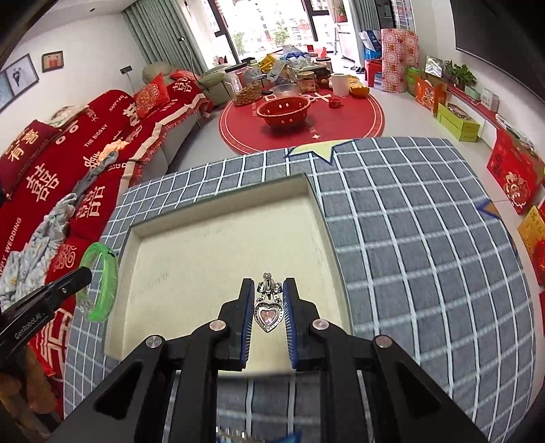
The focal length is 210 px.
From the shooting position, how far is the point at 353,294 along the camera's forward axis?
184 millimetres

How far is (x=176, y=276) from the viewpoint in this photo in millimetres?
248

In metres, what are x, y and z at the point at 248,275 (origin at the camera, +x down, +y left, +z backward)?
(0.046, 0.020, -0.224)

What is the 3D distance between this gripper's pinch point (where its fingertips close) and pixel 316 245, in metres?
0.112

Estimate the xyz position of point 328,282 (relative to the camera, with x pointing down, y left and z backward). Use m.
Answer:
(0.049, -0.061, -0.197)

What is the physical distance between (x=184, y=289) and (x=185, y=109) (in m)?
1.763

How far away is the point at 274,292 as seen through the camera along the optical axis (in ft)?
0.413

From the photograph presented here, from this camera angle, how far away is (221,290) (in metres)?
0.222

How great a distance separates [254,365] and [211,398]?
0.485 feet

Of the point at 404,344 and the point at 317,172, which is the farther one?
the point at 317,172

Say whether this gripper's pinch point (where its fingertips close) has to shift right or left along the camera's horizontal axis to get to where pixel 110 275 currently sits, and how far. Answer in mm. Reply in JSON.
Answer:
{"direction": "left", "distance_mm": 125}

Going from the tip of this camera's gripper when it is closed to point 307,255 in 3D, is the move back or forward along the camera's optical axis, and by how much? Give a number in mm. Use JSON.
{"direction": "forward", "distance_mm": 92}

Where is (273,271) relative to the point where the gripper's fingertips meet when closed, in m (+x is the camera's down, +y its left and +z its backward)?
(0.004, -0.006, -0.090)

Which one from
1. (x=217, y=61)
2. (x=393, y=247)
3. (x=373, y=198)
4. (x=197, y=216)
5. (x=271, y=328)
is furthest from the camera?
(x=217, y=61)

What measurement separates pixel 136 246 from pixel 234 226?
179mm

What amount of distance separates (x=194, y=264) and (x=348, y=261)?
0.597 feet

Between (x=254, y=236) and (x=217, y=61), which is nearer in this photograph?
(x=254, y=236)

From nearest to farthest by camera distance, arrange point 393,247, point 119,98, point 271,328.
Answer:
point 271,328, point 393,247, point 119,98

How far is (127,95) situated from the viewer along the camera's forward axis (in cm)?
147.2

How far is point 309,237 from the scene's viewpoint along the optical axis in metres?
0.234

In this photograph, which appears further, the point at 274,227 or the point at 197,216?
the point at 197,216

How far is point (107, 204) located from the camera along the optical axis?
79.0 cm

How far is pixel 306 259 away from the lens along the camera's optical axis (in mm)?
218

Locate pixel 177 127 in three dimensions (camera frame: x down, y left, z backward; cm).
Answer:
(-84.1, 71.2, -142.2)

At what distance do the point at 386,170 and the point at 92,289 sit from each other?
21.62 inches

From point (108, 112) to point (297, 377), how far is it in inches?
87.59

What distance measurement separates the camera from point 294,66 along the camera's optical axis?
2.716 ft
